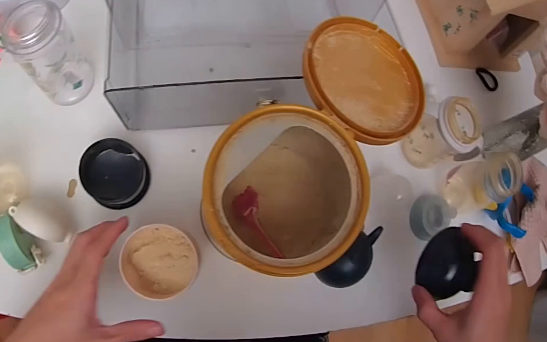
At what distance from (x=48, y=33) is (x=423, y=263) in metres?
0.419

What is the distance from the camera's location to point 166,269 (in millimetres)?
311

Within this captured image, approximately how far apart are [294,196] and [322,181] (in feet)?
0.109

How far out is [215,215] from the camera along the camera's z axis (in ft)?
0.812

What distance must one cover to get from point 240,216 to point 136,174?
13.0 cm

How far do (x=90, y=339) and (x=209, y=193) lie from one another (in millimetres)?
160

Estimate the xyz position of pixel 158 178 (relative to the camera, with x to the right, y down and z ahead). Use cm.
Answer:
(-13.0, 0.9, 39.4)

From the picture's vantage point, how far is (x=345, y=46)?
330mm

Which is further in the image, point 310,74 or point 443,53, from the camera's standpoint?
point 443,53

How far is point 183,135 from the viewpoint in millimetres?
407

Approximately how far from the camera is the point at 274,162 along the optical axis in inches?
15.02

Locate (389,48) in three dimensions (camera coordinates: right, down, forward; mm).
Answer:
(128, -120, 347)

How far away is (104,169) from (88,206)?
51 millimetres

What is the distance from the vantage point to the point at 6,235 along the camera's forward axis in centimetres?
27.9

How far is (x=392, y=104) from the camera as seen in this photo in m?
0.325

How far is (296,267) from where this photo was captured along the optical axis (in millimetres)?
256

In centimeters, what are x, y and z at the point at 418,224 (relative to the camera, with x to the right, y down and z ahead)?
(19.4, 7.3, 44.0)

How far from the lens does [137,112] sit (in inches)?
15.79

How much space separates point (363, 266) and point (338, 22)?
0.266 metres
